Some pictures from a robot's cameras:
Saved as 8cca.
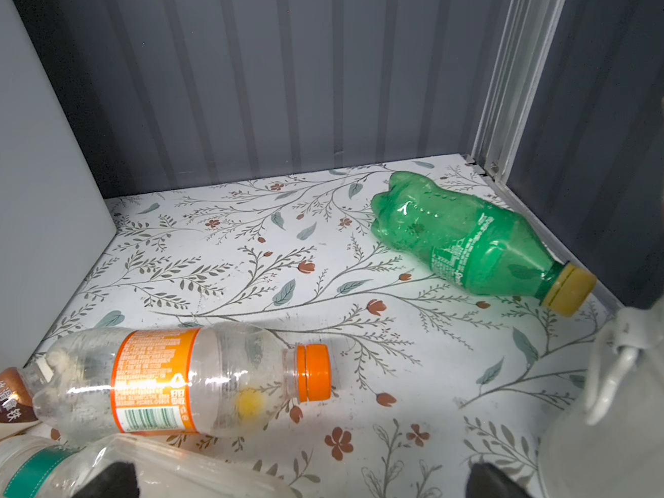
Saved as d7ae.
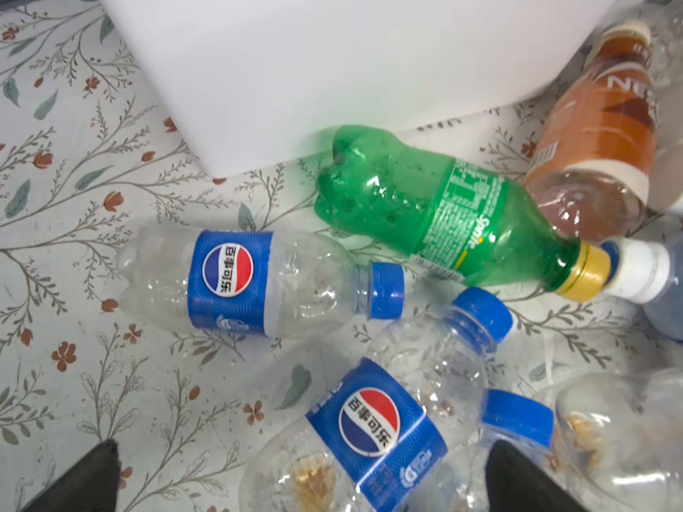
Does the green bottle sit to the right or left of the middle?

right

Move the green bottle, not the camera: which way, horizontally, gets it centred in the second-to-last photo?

left

